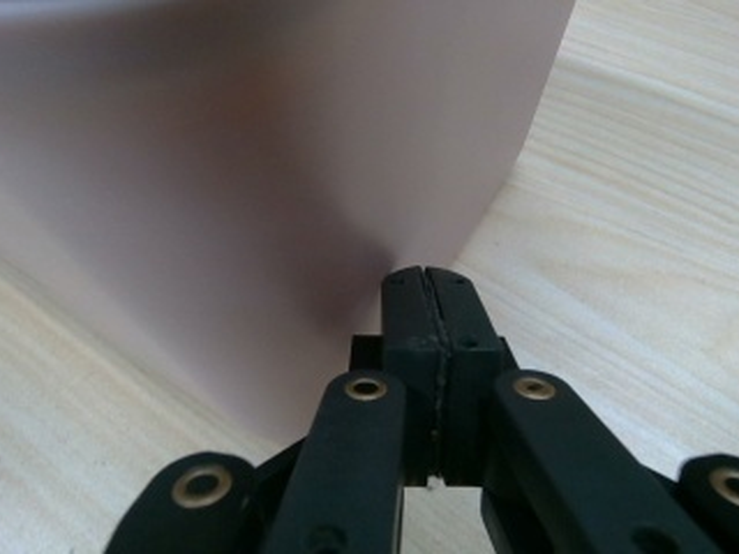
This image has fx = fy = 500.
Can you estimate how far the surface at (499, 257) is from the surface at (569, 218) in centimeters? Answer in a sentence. I get 3.3 cm.
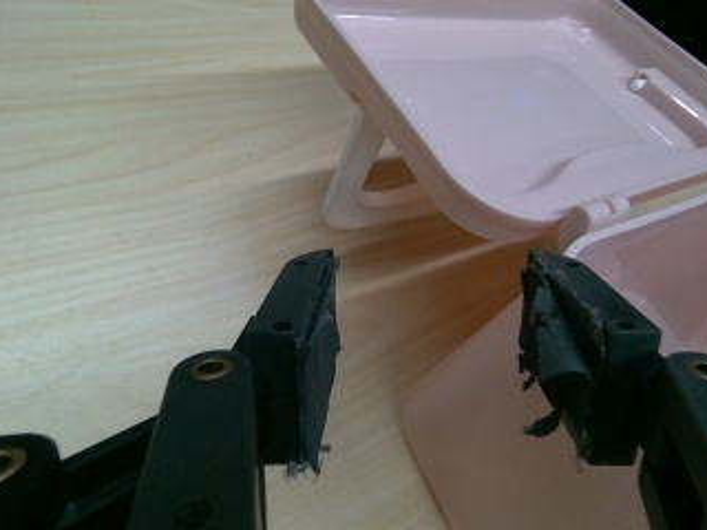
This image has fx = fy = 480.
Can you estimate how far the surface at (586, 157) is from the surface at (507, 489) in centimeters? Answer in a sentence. I get 13.3 cm.
